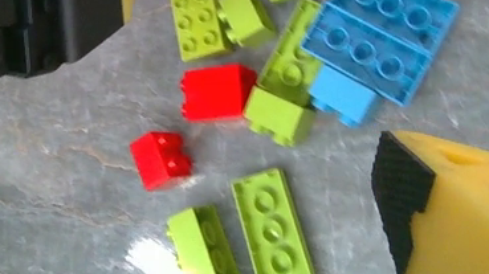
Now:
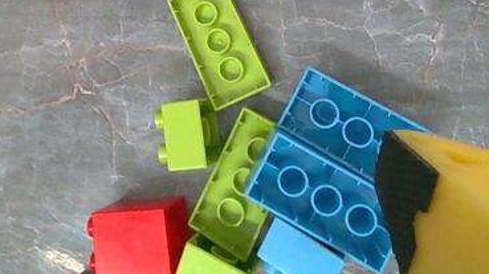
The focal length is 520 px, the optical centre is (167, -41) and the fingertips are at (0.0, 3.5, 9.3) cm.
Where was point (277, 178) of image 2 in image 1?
[325, 37]
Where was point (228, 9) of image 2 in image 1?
out of view
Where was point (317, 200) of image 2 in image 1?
[356, 53]
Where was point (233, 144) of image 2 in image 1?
[294, 27]
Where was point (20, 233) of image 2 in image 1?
[128, 106]
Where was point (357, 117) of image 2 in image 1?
out of view
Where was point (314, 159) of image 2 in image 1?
[354, 24]
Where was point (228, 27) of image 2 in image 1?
out of view
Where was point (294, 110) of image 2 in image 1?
out of view
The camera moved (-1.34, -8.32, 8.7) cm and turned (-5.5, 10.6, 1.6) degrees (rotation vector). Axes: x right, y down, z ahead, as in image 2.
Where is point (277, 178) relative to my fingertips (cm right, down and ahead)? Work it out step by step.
In image 1: (325, 37)
Lens distortion: small
Corrected for the turn = (325, 37) rotated by (5.5, -10.6, -1.6) degrees = (225, -18)
Parallax in y = -18 − 178 = -196 px
Pixels from centre = -18 − (-41) = 23 px
Depth = (focal length × move down − pixels from centre × move ahead) / parallax = (520 × (-8.32) − 23 × 8.7) / (-196) = (-4326.4 − 200.1) / (-196) = -4526.5 / (-196) = 23.1 cm
Right of the camera = (x − centre x) × depth / focal length = (277 − 167) × 23.1 / 520 = 4.9 cm
Down from the camera = (y − centre y) × depth / focal length = (178 − (-41)) × 23.1 / 520 = 9.7 cm
From the fingertips = (right, down, depth) − fingertips = (4.9, 9.7, 23.1) − (0.0, 3.5, 9.3) = (4.9, 6.2, 13.8) cm
Would closing now pinch that exact spot? no
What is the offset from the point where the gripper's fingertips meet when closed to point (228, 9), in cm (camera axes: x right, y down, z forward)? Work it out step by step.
In image 1: out of view, so can't triangulate
Depth ≈ 27.5 cm
Right of the camera = (x − centre x) × depth / focal length = (228 − 167) × 27.5 / 520 = 3.2 cm
Down from the camera = (y − centre y) × depth / focal length = (9 − (-41)) × 27.5 / 520 = 2.6 cm
From the fingertips = (right, down, depth) − fingertips = (3.2, 2.6, 27.5) − (0.0, 3.5, 9.3) = (3.2, -0.9, 18.2) cm
Would closing now pinch that exact spot? no
